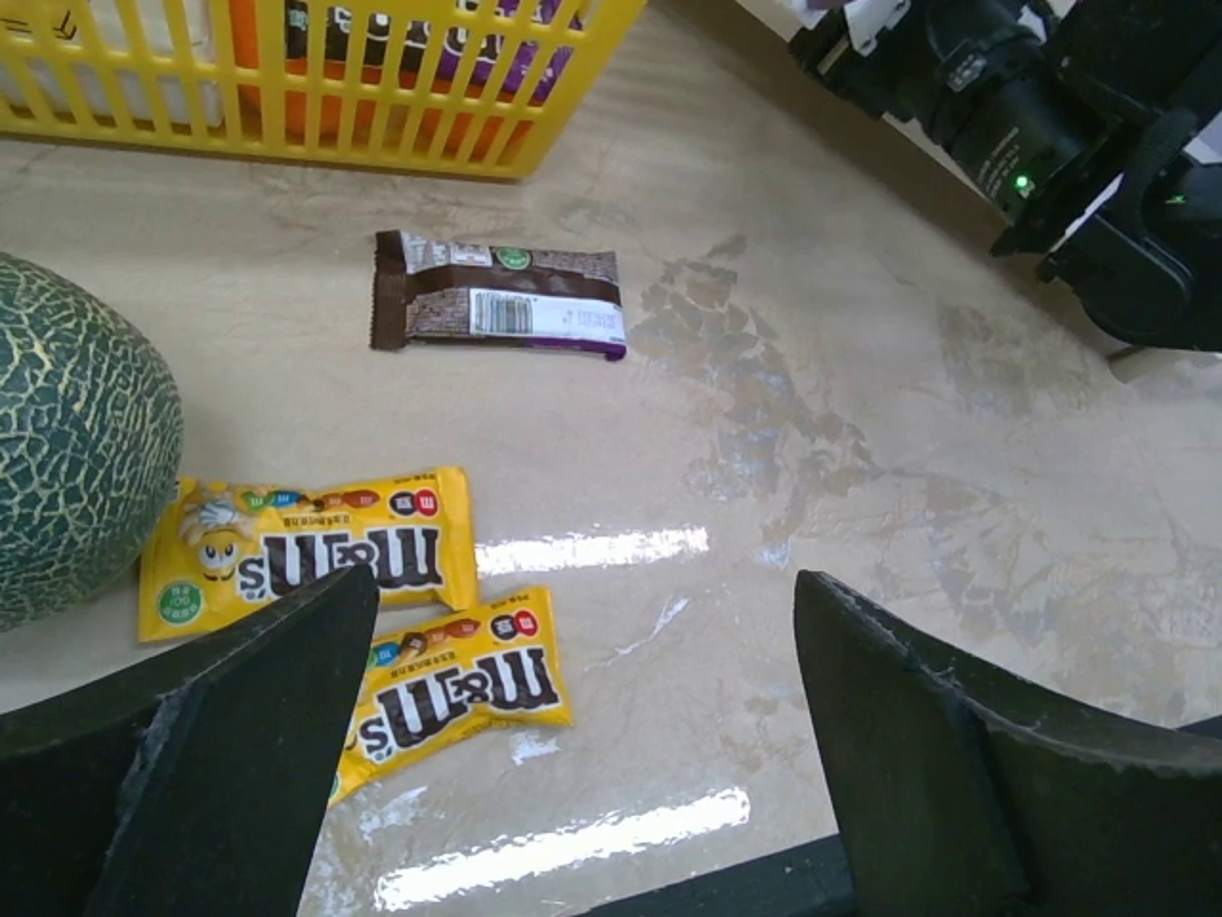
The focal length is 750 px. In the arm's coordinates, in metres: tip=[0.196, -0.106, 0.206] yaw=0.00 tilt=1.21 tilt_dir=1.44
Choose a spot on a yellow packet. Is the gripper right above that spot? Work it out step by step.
Yellow packet: at (231, 549)
Going straight down, the gripper lands at: (458, 660)
Error right in the image: about -0.090 m
Error up in the image: about 0.039 m
Image right, in the arm's axes = (cos(yaw), sin(yaw)) = (cos(0.00), sin(0.00)) = (1.000, 0.000)
Image up, in the arm's axes = (-sin(yaw), cos(yaw)) = (0.000, 1.000)
Move = error right * image right + error up * image up = -0.090 * (1.000, 0.000) + 0.039 * (0.000, 1.000) = (-0.090, 0.039) m
Target = tip + move = (0.196, -0.106) + (-0.090, 0.039) = (0.106, -0.067) m
Length of the move = sqrt((-0.090)^2 + 0.039^2) = 0.098 m
Lined up (within 0.02 m)? 0.098 >= 0.02, so no
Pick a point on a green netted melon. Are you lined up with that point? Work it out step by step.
Green netted melon: at (90, 411)
Going straight down, the gripper lands at: (458, 660)
Error right in the image: about -0.120 m
Error up in the image: about 0.057 m
Image right, in the arm's axes = (cos(yaw), sin(yaw)) = (cos(0.00), sin(0.00)) = (1.000, 0.000)
Image up, in the arm's axes = (-sin(yaw), cos(yaw)) = (0.000, 1.000)
Move = error right * image right + error up * image up = -0.120 * (1.000, 0.000) + 0.057 * (0.000, 1.000) = (-0.120, 0.057) m
Target = tip + move = (0.196, -0.106) + (-0.120, 0.057) = (0.076, -0.049) m
Length of the move = sqrt((-0.120)^2 + 0.057^2) = 0.133 m
Lined up (within 0.02 m)? 0.133 >= 0.02, so no
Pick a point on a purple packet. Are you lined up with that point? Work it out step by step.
Purple packet: at (379, 48)
Going straight down, the gripper lands at: (458, 660)
Error right in the image: about -0.060 m
Error up in the image: about 0.229 m
Image right, in the arm's axes = (cos(yaw), sin(yaw)) = (cos(0.00), sin(0.00)) = (1.000, 0.000)
Image up, in the arm's axes = (-sin(yaw), cos(yaw)) = (0.000, 1.000)
Move = error right * image right + error up * image up = -0.060 * (1.000, 0.000) + 0.229 * (0.000, 1.000) = (-0.060, 0.229) m
Target = tip + move = (0.196, -0.106) + (-0.060, 0.229) = (0.136, 0.123) m
Length of the move = sqrt((-0.060)^2 + 0.229^2) = 0.237 m
Lined up (within 0.02 m)? 0.237 >= 0.02, so no
